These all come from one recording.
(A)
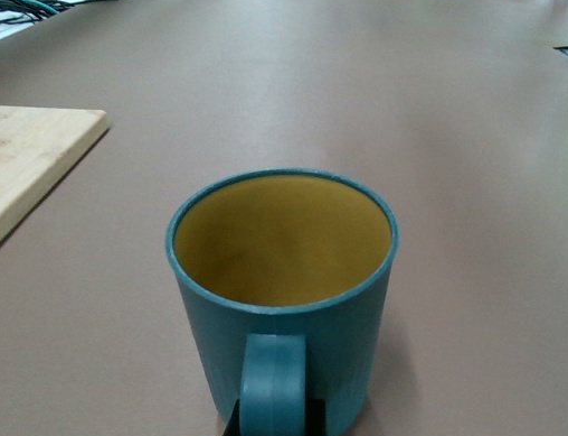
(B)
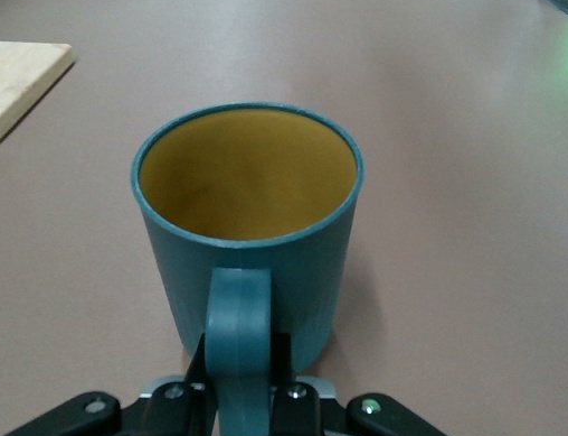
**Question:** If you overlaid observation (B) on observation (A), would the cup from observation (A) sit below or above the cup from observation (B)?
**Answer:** below

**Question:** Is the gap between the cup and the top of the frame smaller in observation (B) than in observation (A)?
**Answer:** yes

